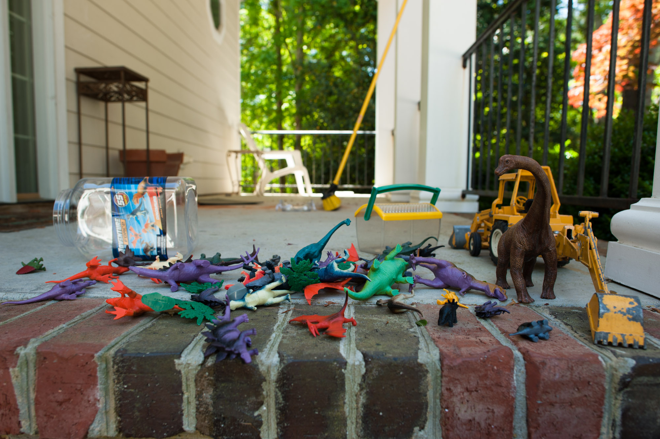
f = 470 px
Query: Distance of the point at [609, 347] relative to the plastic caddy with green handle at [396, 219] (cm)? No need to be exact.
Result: About 34 cm, straight-line.
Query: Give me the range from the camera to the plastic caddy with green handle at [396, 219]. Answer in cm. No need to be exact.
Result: Looks like 68 cm.
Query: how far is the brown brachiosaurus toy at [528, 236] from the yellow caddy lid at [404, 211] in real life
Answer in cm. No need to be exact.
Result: My estimate is 26 cm.
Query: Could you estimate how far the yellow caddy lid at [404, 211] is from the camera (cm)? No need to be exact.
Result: About 73 cm from the camera.
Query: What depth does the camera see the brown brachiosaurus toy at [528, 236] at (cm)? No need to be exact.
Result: It's roughly 49 cm from the lens.
